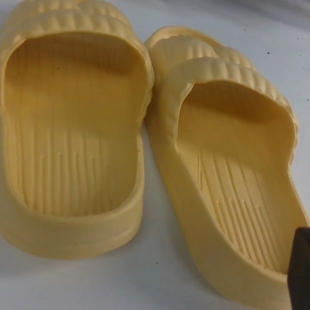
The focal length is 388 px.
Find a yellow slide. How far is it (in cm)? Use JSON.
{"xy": [234, 172], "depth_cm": 26.6}
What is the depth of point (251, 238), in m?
0.230
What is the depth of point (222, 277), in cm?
20.1
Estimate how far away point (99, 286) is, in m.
0.199
